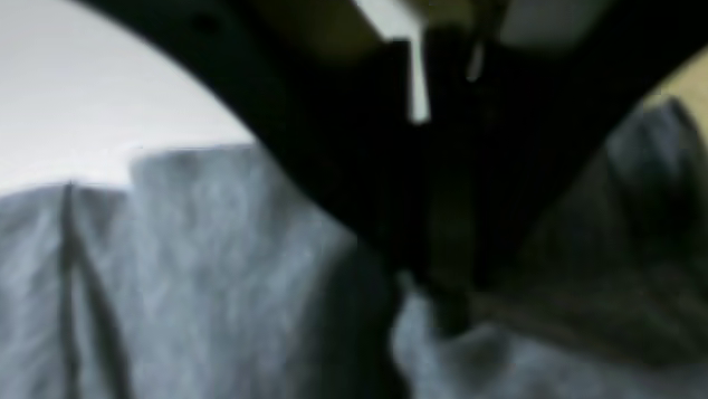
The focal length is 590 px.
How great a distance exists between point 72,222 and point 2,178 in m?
0.046

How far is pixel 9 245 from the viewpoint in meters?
0.194

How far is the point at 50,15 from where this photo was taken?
242 mm

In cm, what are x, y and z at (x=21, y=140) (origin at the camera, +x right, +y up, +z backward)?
(-11.1, 2.0, -21.9)

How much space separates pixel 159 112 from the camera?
0.196 meters

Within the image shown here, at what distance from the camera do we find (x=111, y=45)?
0.219 m

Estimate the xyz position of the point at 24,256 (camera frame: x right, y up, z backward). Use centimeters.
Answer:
(-9.4, -1.6, -18.8)

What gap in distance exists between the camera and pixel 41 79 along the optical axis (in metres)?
0.228

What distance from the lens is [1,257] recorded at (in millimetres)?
193

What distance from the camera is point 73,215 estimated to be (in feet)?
0.618

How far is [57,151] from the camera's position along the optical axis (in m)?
0.209

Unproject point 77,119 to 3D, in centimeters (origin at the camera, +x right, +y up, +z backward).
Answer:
(-9.0, 2.7, -21.2)

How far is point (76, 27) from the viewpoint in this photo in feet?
0.760
